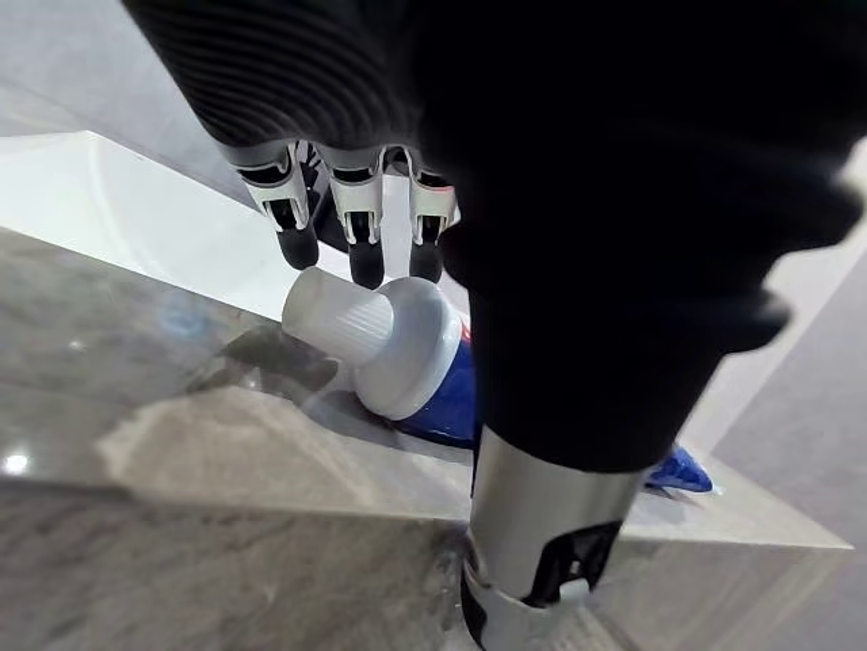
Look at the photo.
1. What width must the gripper clear to close on the white cap located at (344, 319) (cm)?
Probably around 2.0 centimeters.
2. Could you tell me how long the white cap located at (344, 319) is in the real world (cm)?
Around 3.0 centimeters, longest side.
